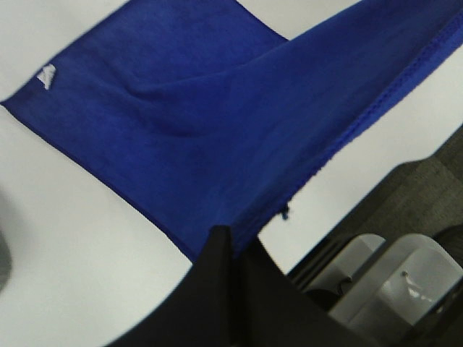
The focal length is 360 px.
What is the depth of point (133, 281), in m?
0.432
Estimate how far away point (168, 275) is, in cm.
43.8
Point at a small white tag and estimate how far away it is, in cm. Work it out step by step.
Location: (45, 76)
Opposite edges: (42, 82), (54, 67)
Apparent size = √((54 - 42)² + (82 - 67)²) = 19 px
Physical size ≈ 2.6 cm
Depth = focal length × physical size / apparent size = 360 × 2.6 / 19 = 49.3 cm
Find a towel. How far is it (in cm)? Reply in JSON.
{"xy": [181, 130], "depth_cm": 47.4}
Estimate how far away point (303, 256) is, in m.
0.456
